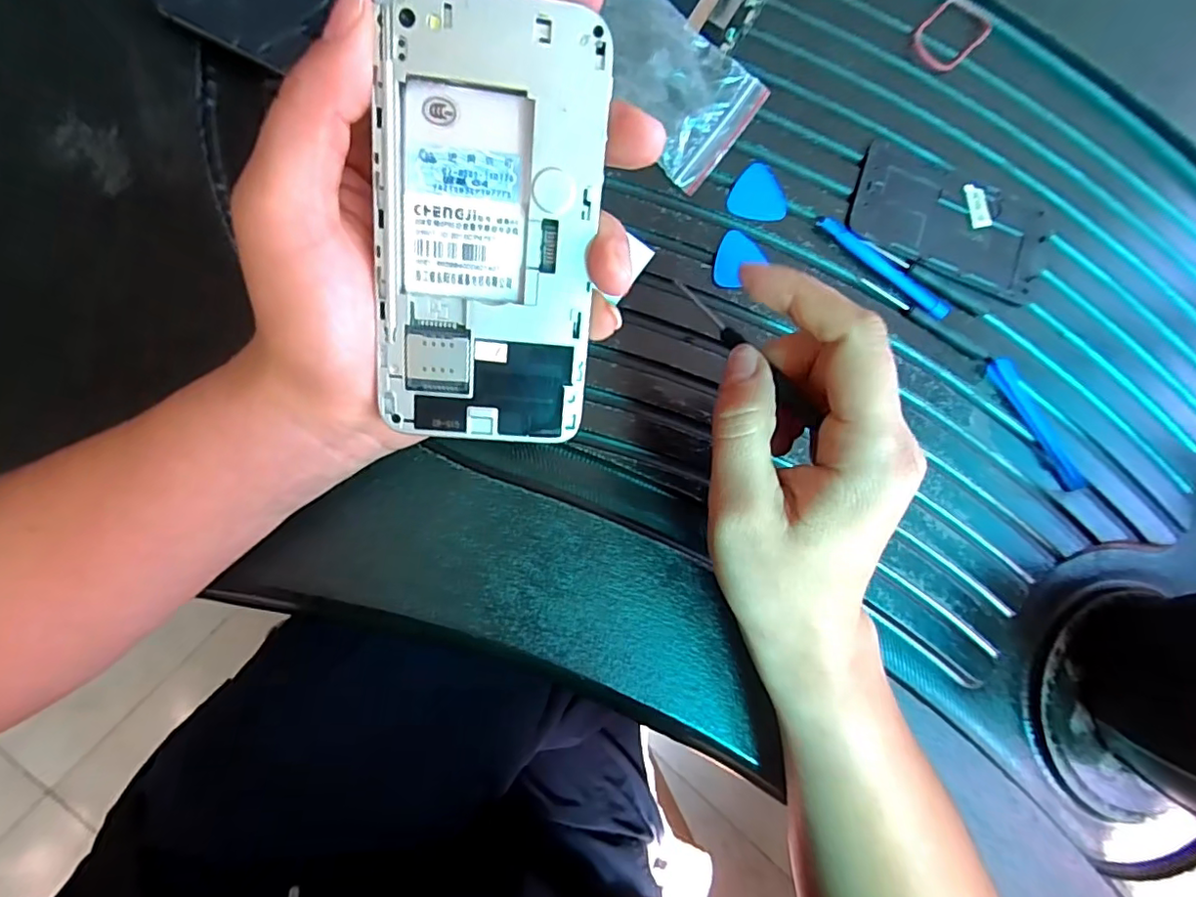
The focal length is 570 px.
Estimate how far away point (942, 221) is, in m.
0.309
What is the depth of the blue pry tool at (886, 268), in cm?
30.1
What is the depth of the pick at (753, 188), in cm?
29.9
